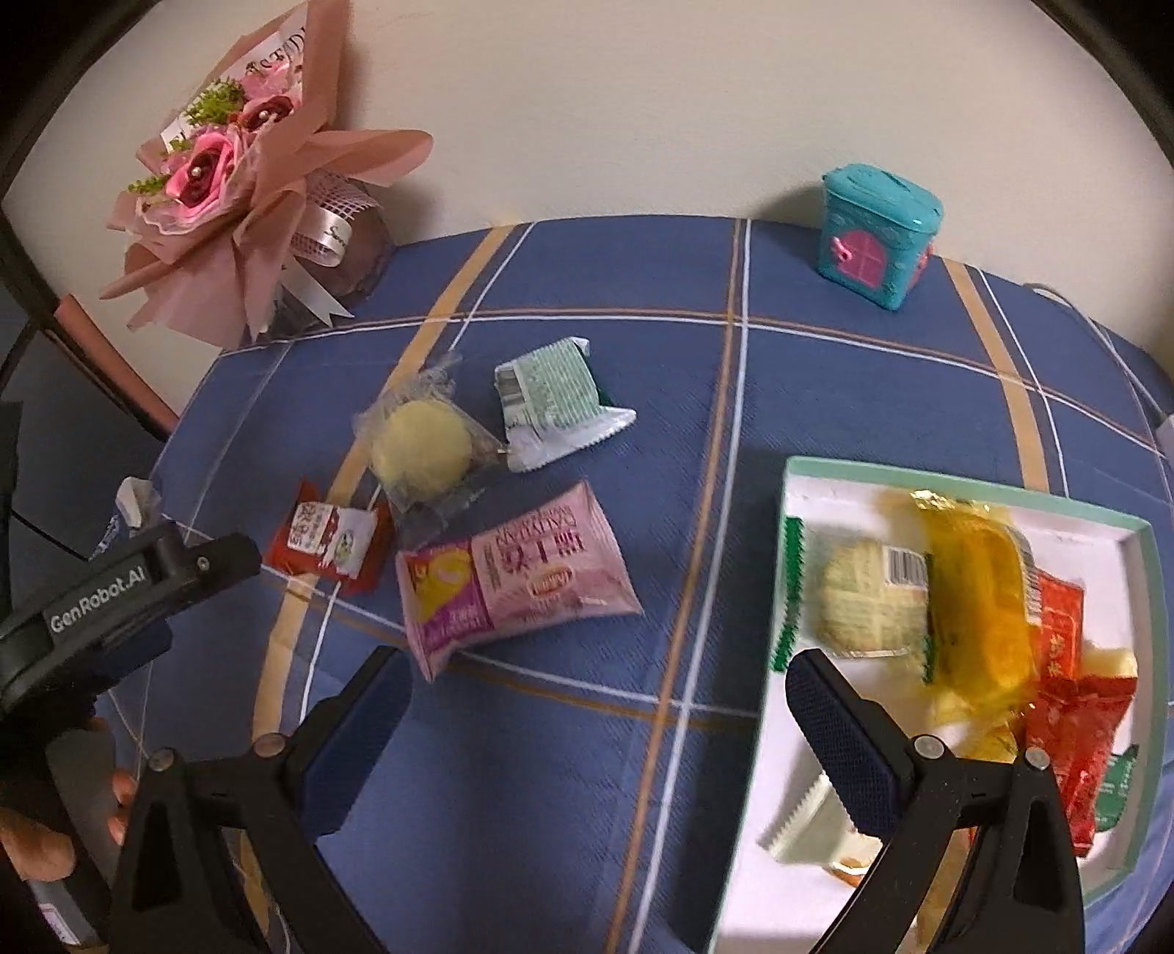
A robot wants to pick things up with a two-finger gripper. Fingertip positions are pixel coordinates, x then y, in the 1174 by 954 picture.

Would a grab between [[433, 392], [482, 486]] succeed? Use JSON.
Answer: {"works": true}

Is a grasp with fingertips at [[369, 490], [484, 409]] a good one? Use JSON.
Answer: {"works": true}

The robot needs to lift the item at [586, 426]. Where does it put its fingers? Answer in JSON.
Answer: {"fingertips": [[371, 481], [490, 415]]}

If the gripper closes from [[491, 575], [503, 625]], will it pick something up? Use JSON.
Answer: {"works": false, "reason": "too_narrow"}

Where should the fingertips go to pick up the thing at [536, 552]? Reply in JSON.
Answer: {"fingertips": [[511, 677], [514, 516]]}

